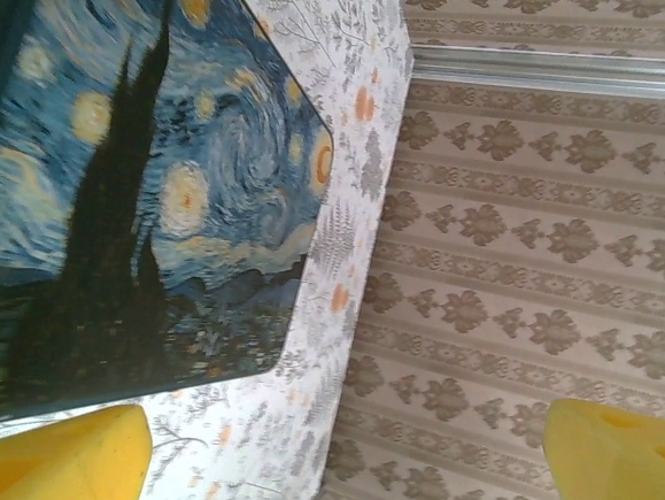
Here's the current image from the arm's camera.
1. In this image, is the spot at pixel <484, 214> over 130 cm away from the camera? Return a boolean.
false
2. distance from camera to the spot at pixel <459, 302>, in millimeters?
708
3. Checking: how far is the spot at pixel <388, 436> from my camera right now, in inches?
27.9
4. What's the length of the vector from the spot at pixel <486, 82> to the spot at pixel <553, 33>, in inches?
4.8
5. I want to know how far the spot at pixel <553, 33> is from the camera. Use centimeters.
63.8
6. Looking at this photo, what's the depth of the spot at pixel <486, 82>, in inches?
29.0
